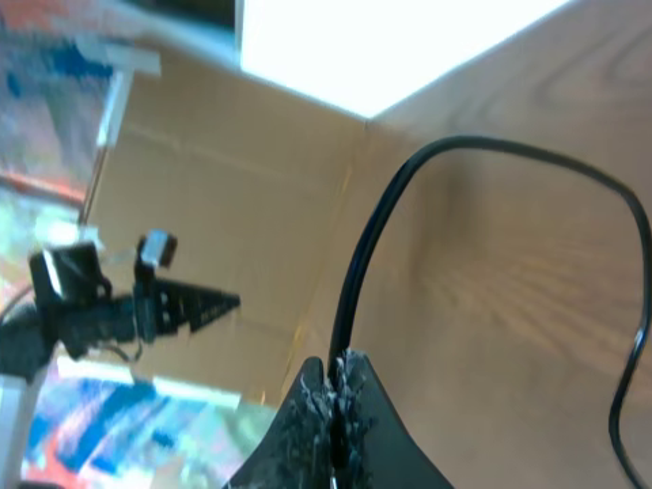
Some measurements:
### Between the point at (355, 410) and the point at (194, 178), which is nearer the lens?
the point at (355, 410)

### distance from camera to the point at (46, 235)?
106.2 cm

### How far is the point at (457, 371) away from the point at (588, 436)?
17.1 cm

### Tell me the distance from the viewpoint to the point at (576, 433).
30.9 cm

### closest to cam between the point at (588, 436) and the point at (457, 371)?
the point at (588, 436)

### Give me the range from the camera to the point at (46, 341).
49.1 cm

